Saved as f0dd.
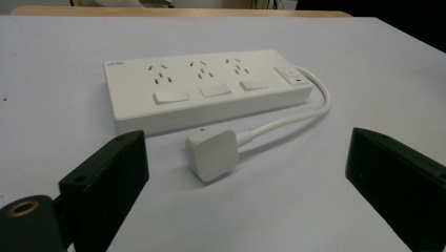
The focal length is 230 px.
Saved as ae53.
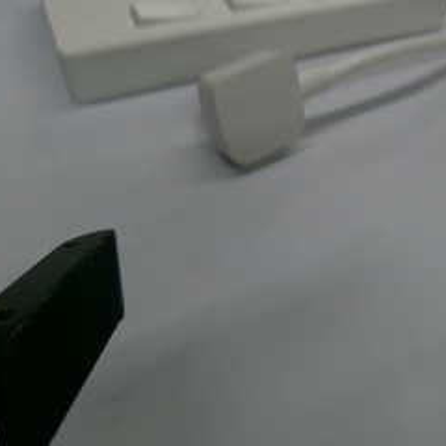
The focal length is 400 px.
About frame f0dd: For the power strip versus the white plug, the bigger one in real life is the power strip.
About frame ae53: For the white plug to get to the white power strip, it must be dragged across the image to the left.
